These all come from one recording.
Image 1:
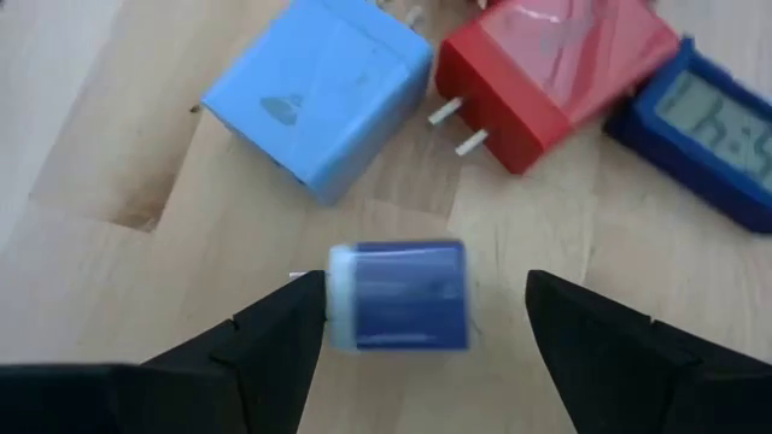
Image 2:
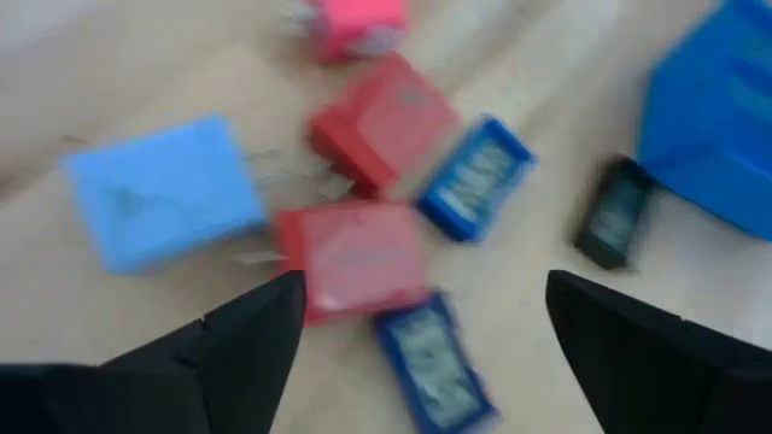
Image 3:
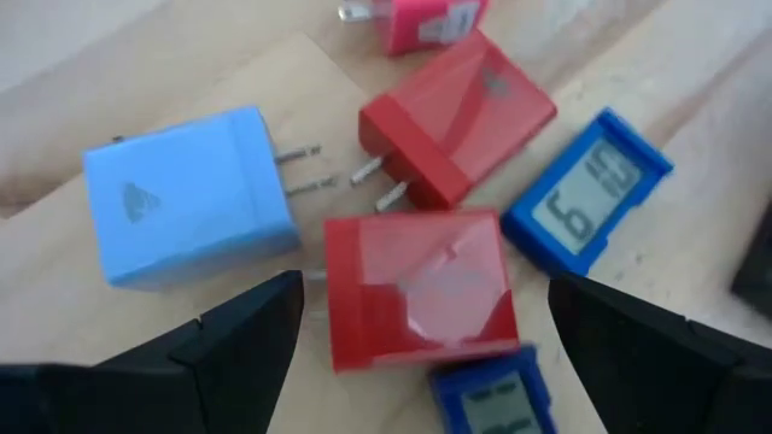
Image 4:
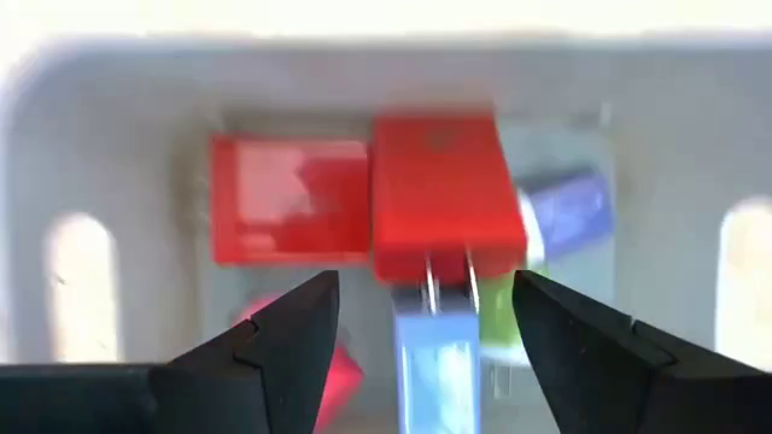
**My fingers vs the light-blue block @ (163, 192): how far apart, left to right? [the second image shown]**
3.5 inches to the left

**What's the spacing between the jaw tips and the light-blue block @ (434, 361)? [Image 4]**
Roughly 1.1 inches

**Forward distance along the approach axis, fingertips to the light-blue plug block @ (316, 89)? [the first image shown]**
Roughly 0.6 inches

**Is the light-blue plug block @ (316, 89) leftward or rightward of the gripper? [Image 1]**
Left

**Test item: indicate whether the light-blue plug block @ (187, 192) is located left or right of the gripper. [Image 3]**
Left

